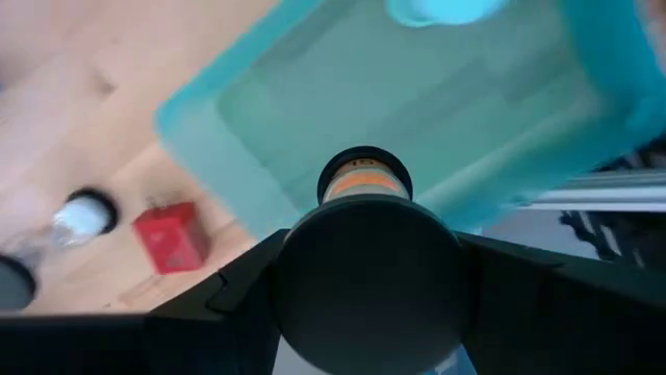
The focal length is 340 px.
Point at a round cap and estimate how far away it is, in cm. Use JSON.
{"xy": [370, 282], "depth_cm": 7.2}
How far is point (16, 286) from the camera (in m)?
0.222
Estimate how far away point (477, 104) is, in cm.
25.6
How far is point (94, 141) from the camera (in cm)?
28.0
